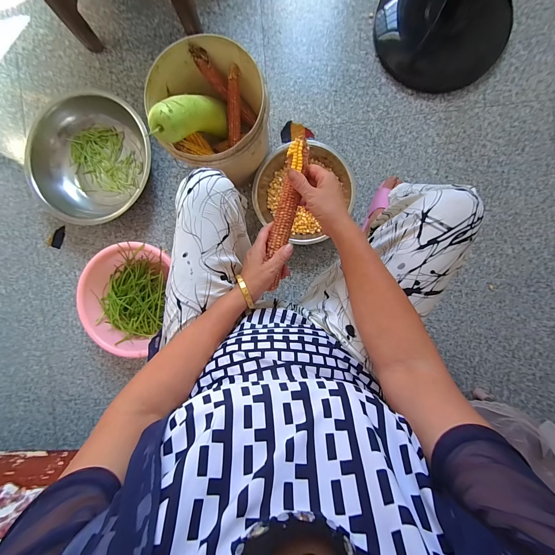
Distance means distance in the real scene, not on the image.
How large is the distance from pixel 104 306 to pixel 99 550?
2.589 ft

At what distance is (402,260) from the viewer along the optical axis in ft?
1.244

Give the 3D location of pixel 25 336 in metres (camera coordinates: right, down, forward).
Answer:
(-0.840, 0.197, 0.892)

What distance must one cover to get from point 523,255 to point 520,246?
2.9cm

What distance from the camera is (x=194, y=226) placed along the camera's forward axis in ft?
1.297

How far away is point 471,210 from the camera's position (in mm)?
352

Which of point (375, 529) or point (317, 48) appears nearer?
point (375, 529)

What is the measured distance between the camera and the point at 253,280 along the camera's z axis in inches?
16.11

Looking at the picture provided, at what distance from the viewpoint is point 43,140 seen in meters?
0.779

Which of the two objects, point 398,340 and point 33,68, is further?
point 33,68

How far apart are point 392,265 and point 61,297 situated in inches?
40.22

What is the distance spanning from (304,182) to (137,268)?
2.052 feet

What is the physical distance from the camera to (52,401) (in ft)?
2.946

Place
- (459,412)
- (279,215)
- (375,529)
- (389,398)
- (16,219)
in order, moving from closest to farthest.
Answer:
(375,529) → (459,412) → (389,398) → (279,215) → (16,219)

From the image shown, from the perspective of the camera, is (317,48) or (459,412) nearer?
(459,412)

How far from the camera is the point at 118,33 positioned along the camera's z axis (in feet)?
2.810

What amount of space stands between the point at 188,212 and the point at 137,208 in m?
0.577

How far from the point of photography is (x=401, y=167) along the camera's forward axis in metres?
0.794

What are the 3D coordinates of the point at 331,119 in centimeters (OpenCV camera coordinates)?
(16.3, -47.5, 80.3)

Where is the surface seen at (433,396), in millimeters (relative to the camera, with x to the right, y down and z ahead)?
(156, 119, 267)

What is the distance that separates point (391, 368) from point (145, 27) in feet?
3.874

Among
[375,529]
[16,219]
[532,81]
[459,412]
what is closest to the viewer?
[375,529]

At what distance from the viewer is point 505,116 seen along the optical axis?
76.8 centimetres
